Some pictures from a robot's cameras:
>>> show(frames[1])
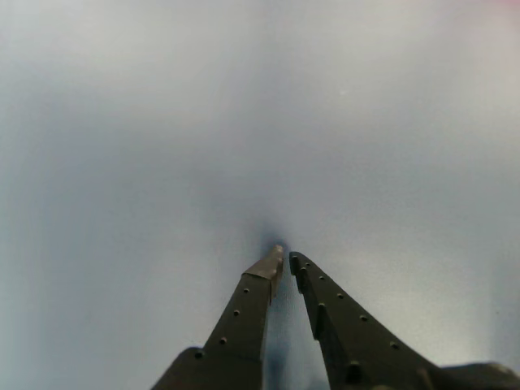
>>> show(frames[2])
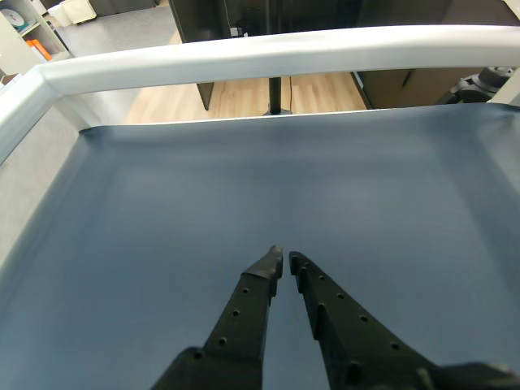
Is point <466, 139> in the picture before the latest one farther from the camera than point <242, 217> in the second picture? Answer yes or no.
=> no
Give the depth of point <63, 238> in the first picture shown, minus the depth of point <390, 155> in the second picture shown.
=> -13.4 cm
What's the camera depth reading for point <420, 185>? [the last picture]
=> roughly 24.3 cm
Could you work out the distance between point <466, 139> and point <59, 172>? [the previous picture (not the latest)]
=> roughly 27.3 cm
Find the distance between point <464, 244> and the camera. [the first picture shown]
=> roughly 11.9 cm
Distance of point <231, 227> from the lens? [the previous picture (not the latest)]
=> roughly 12.9 cm
